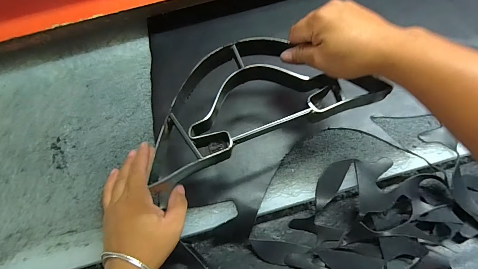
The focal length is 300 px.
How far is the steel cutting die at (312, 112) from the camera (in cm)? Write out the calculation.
Endpoints: (150, 189), (392, 86)
Real span: about 29.9 cm
Span in the image = sqrt((392 - 150)^2 + (189 - 86)^2) = 263 px
Distance = focal length * real span / span in the image = 300 * 29.9 / 263 = 34.1 cm
